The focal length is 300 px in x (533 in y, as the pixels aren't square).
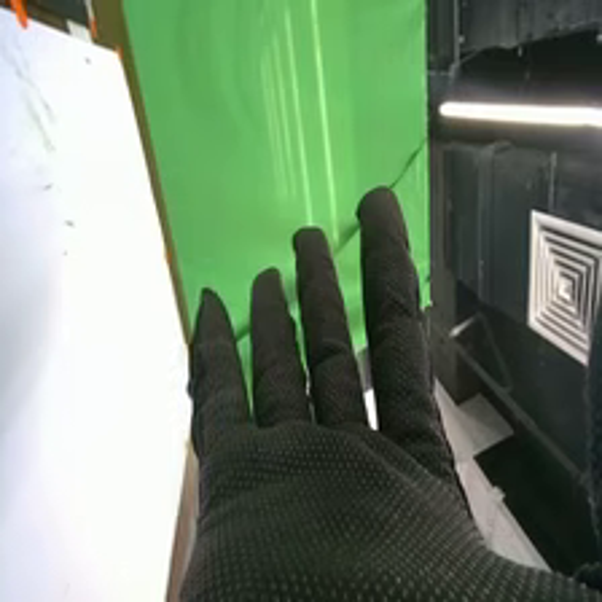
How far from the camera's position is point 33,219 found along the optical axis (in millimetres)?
210

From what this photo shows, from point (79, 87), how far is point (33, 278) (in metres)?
0.15

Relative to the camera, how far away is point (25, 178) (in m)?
0.21

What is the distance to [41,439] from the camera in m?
0.19

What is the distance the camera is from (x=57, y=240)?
0.762ft

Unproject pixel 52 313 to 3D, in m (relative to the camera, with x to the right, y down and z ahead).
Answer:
(-0.180, 0.006, 0.215)

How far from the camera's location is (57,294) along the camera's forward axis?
22.4 centimetres

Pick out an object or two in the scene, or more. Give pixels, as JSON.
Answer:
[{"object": "green cloth", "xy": [216, 122]}]

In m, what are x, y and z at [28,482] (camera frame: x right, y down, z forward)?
(-0.161, 0.060, 0.175)

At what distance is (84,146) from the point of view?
0.29 meters

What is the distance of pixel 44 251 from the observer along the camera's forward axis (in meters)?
0.22

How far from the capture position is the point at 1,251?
0.18m
